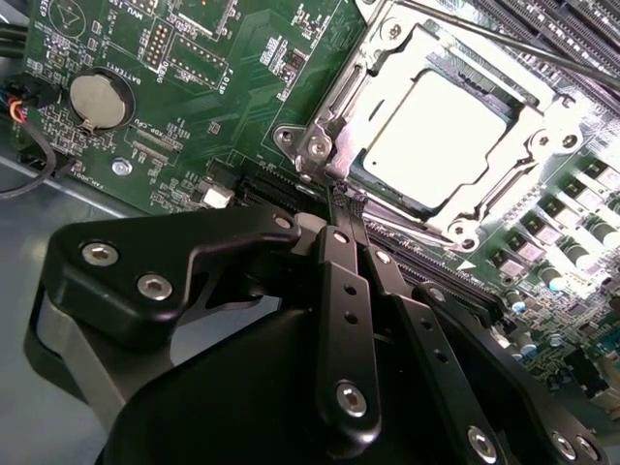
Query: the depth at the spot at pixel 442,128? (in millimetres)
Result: Close to 138 millimeters.
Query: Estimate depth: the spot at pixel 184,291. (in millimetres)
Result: Maybe 75 millimeters.
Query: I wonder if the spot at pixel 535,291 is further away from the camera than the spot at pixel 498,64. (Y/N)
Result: Y
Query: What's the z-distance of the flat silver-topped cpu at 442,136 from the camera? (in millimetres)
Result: Maybe 140 millimeters.
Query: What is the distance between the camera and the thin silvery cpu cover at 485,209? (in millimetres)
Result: About 159 millimeters from the camera.
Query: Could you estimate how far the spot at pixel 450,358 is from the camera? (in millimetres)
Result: Its depth is about 85 millimeters.
